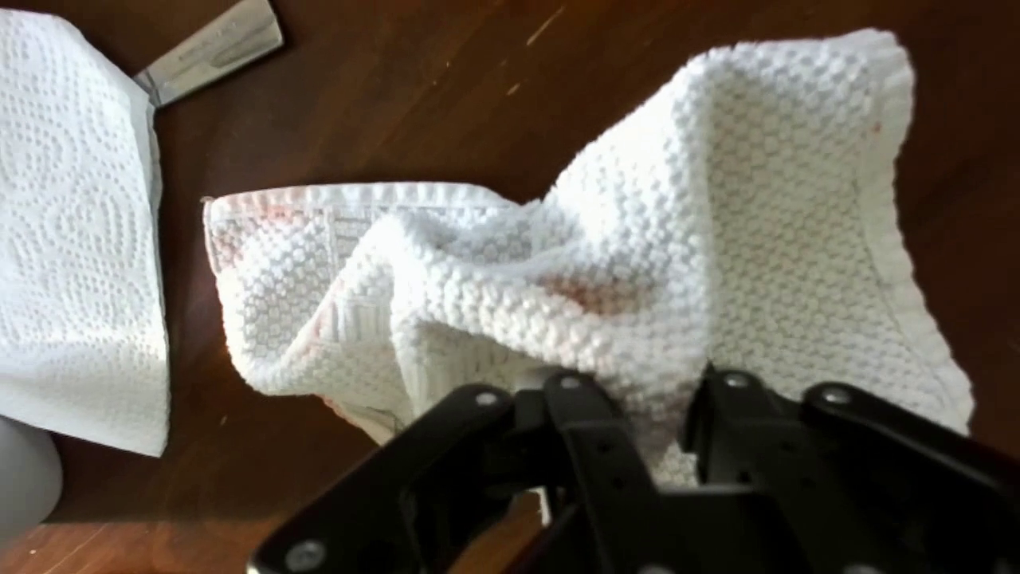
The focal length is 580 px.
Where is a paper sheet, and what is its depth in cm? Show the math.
Pixel: (72, 240)
Edge pixels: (85, 40), (85, 439)
Apparent size = 439 - 40 = 399 px
Real size ≈ 15.7 cm
Distance from the camera = focal length · real size / apparent size = 580 · 15.7 / 399 = 22.8 cm
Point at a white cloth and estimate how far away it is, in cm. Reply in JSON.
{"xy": [621, 267], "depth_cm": 14.1}
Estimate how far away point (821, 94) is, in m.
0.141
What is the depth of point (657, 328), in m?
0.135
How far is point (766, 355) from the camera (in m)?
0.165
